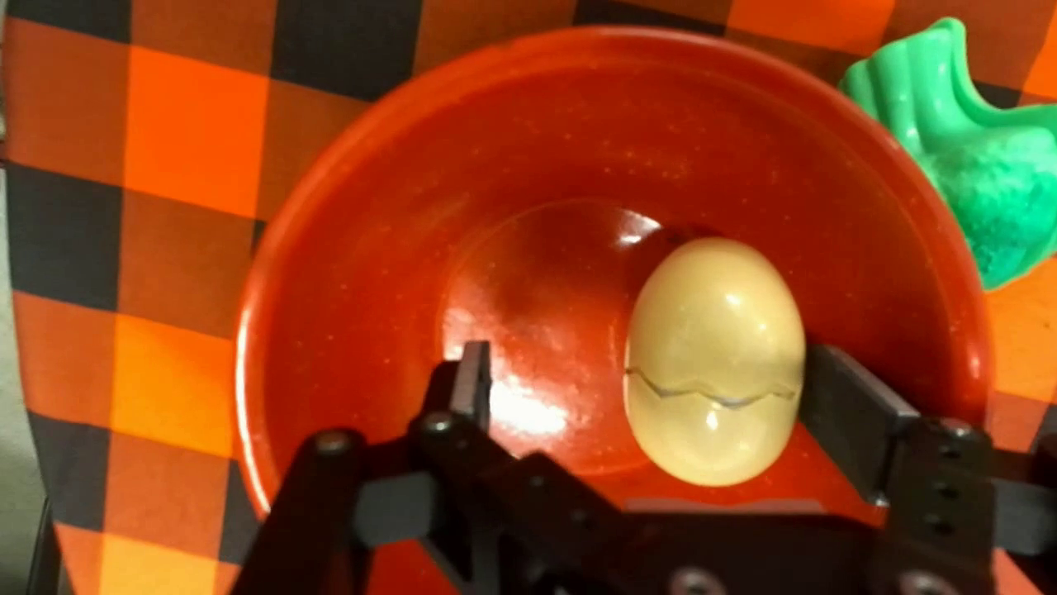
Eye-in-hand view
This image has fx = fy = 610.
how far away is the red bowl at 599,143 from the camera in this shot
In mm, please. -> It's 147 mm away.
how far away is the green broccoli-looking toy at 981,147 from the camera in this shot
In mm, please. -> It's 125 mm away.
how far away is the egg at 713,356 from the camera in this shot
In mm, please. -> It's 145 mm away.
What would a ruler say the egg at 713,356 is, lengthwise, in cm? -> I'd guess 6.2 cm.
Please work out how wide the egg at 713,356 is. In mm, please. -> Around 43 mm across.
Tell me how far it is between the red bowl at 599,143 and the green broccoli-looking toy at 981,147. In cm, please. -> I get 7.9 cm.
